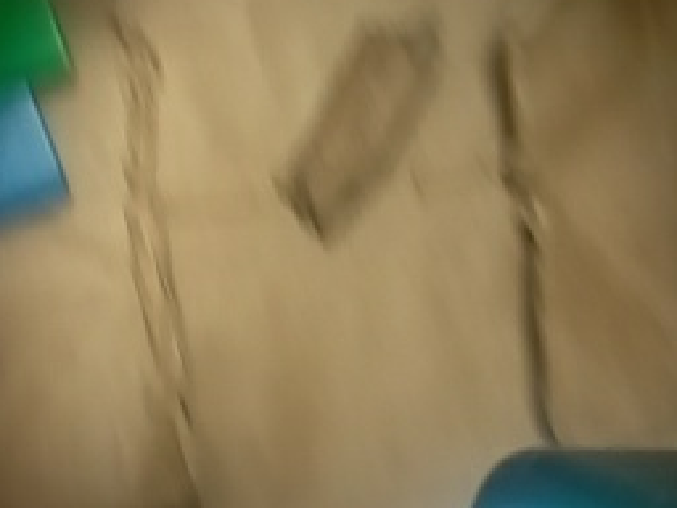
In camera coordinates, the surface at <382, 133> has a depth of 25 cm.
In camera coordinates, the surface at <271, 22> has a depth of 25 cm.
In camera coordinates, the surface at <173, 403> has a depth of 24 cm.
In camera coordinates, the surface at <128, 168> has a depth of 23 cm.
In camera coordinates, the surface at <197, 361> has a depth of 24 cm.
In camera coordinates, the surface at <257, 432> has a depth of 25 cm.
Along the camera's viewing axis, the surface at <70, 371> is 23 cm out.
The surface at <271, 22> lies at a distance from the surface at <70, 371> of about 11 cm.
